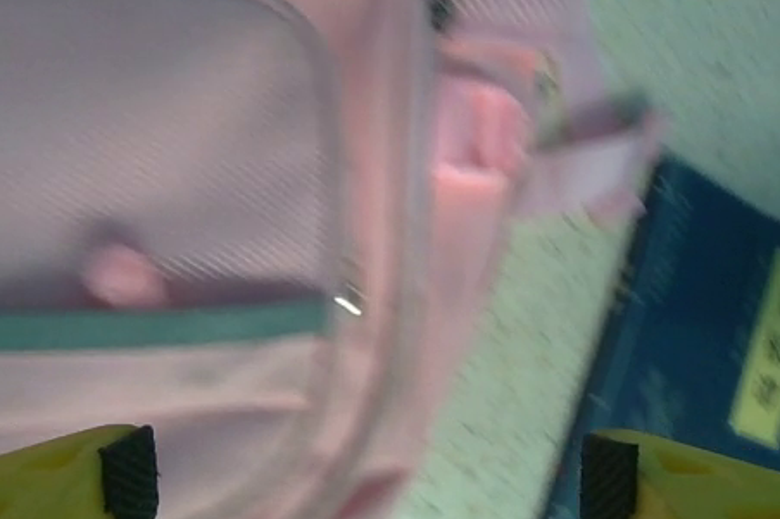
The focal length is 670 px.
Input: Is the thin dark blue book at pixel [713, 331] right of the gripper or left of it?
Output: Right
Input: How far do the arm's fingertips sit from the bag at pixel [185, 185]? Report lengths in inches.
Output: 3.8 in
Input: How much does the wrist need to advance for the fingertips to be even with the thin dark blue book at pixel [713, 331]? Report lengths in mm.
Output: 192 mm
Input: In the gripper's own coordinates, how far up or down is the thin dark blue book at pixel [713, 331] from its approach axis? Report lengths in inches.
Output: 4.7 in down
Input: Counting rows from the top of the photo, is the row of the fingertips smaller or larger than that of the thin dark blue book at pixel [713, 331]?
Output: Larger
